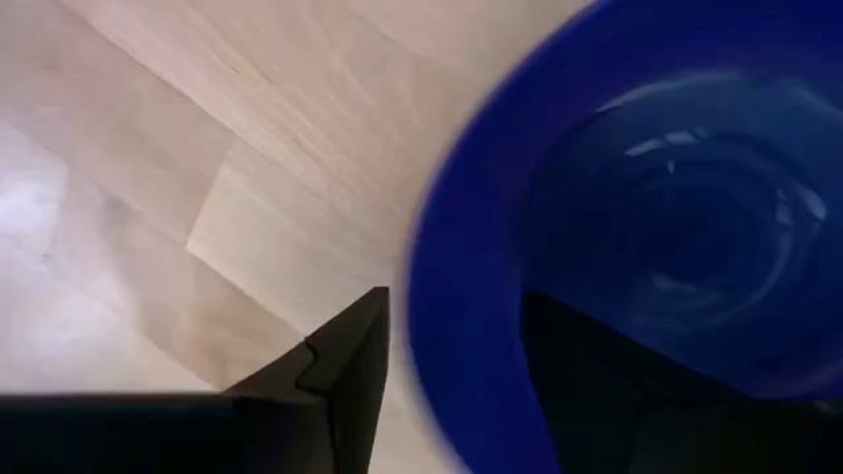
the blue bowl at [607, 98] side relative to gripper (left/right) = right
the blue bowl at [607, 98] distance from lens (m) = 0.105
